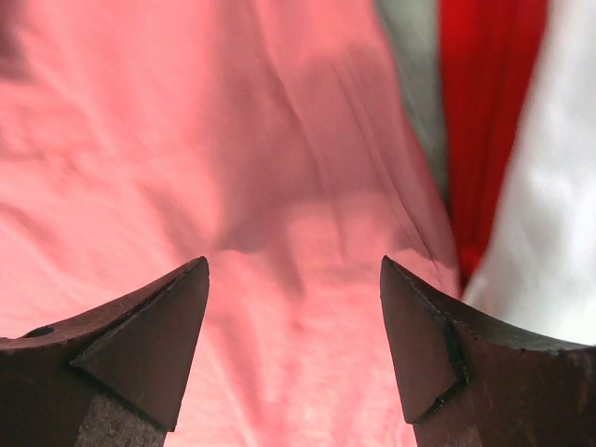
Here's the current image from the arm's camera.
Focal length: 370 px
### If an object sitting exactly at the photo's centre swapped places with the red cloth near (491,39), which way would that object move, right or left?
right

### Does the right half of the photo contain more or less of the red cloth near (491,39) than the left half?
more

